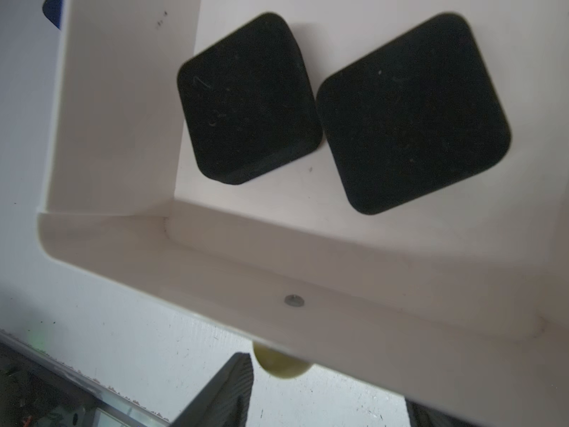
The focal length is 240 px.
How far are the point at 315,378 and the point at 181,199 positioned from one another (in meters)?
0.156

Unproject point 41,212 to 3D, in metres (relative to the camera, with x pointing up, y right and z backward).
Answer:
(0.000, -0.095, -0.106)

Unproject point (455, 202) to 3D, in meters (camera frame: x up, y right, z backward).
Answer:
(0.005, 0.083, -0.107)

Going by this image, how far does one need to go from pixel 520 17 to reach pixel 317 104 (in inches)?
3.82

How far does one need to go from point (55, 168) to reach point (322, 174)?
0.116 metres

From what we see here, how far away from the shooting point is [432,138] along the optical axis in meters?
0.088

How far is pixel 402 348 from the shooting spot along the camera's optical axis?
81 mm

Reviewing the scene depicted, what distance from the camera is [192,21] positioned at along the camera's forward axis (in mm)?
159

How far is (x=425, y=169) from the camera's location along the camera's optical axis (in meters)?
0.089

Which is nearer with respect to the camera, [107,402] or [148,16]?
[148,16]

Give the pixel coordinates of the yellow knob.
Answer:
(279, 368)

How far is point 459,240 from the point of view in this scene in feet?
0.349

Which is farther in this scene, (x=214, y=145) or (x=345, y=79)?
(x=214, y=145)

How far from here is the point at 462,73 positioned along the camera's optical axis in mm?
85

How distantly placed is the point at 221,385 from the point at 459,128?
0.381 ft

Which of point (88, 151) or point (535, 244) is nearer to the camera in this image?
point (535, 244)

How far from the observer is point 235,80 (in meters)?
0.122

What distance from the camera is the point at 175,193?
165 millimetres
